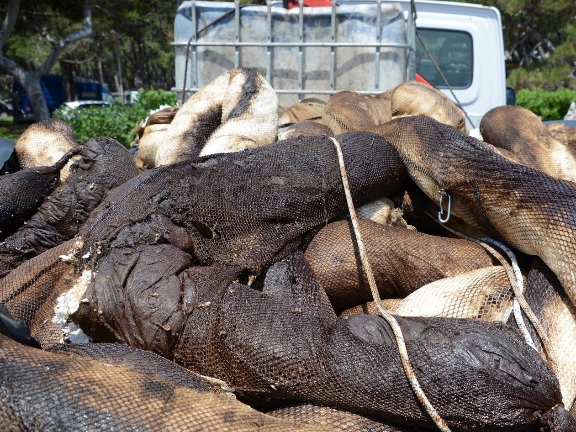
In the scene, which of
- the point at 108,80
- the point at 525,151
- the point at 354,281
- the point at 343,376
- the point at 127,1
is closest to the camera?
the point at 343,376

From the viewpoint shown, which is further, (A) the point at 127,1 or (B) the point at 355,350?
(A) the point at 127,1

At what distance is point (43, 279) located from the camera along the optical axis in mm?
2662

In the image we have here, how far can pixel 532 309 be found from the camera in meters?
2.07

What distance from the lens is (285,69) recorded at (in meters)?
5.07

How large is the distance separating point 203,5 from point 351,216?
3.35 m

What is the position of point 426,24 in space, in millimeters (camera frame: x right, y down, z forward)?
(1411, -1942, 5871)

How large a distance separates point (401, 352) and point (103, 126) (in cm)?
761

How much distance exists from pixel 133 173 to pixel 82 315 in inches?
46.9

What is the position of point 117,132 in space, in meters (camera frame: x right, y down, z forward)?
(-2.41, -1.19, 8.49)

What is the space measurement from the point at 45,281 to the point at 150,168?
161cm

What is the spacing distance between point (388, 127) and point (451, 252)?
780 mm

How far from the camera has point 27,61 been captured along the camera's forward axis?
33548mm

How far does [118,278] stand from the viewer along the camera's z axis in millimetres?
2060

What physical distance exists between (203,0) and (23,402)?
459cm

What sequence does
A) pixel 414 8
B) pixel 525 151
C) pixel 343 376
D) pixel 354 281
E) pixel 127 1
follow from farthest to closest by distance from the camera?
pixel 127 1 > pixel 414 8 > pixel 525 151 > pixel 354 281 > pixel 343 376

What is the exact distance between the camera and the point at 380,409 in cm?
176

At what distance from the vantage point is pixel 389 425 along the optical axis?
181 cm

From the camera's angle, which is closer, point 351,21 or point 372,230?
point 372,230

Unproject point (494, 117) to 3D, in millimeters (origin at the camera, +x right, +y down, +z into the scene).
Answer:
(1307, -623, 3611)

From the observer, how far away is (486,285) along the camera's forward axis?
215 centimetres

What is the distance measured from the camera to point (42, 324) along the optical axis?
2405 mm

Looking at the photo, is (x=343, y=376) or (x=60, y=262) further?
(x=60, y=262)
